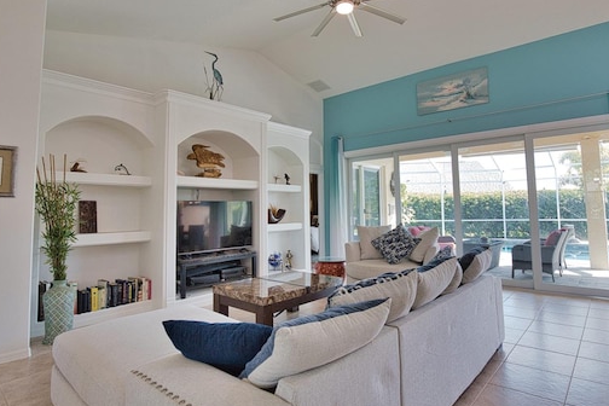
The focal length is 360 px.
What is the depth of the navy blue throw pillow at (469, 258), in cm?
263.7
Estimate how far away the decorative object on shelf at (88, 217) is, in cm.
403.5
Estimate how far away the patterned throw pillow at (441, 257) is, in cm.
244.3
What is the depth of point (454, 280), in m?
2.352
